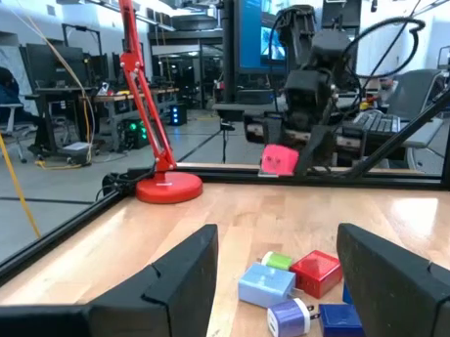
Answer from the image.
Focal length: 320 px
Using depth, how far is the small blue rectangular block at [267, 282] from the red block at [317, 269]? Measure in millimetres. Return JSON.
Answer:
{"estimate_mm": 67}
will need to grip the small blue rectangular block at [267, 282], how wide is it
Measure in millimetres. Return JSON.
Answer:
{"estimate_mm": 59}
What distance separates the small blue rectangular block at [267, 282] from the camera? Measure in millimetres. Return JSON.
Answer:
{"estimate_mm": 357}
